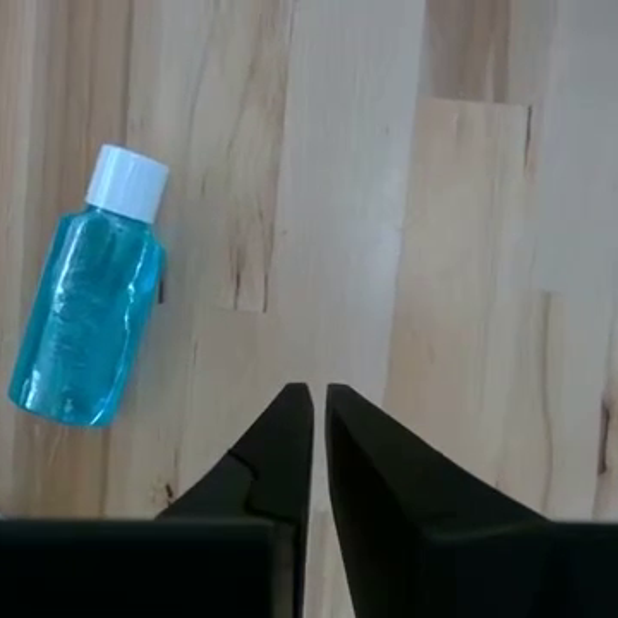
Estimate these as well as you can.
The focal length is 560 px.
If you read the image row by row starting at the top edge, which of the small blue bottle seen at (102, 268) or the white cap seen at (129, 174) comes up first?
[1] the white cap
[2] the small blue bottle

[1] the white cap

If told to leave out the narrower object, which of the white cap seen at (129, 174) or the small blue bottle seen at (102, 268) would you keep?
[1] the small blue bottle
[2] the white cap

[1] the small blue bottle

